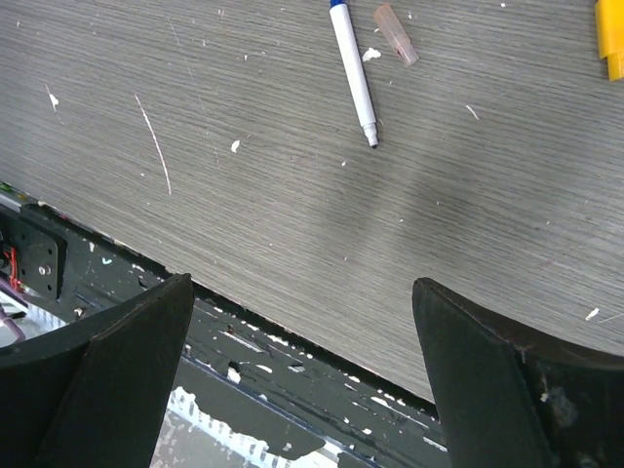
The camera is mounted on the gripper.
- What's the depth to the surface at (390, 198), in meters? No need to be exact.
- 0.23 m
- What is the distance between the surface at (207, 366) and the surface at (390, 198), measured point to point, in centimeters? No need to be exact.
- 21 cm
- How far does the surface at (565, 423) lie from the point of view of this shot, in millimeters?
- 62 mm
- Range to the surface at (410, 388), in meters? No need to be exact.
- 0.25 m
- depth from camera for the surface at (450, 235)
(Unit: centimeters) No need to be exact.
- 22 cm
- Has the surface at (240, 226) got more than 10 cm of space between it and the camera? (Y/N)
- Y
